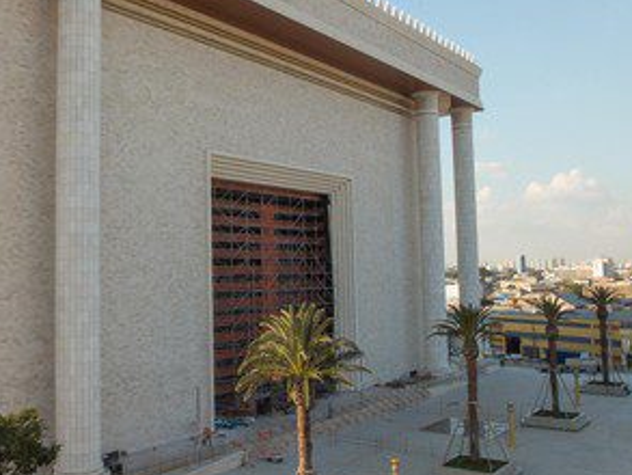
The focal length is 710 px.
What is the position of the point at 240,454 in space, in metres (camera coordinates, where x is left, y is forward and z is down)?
(3.27, 29.84, 9.06)

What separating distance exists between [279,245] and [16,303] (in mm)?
18481

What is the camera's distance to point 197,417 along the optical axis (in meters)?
31.8

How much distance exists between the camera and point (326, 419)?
36879 mm

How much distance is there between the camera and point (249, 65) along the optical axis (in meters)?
37.0

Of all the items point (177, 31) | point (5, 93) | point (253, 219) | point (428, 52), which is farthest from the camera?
point (428, 52)

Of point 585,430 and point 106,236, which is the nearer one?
point 106,236

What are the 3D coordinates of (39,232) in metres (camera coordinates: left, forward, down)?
(10.40, 25.38, -0.21)

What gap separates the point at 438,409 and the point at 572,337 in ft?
130

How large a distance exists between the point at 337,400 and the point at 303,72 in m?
18.9

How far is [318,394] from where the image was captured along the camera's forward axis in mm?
41767

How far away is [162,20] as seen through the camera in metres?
31.4

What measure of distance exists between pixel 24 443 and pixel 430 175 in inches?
1546

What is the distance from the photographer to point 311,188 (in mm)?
42471

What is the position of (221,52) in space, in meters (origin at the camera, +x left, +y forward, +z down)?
(4.87, 35.02, -9.37)

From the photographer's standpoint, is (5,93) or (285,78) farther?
(285,78)

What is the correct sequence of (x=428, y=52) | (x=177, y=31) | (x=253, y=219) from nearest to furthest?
(x=177, y=31)
(x=253, y=219)
(x=428, y=52)

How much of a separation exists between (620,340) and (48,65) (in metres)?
60.8

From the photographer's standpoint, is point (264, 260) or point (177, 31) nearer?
point (177, 31)

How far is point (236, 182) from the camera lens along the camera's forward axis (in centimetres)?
3698

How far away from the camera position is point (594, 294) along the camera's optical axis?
151 feet

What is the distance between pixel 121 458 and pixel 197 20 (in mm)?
20203

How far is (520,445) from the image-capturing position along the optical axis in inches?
1317
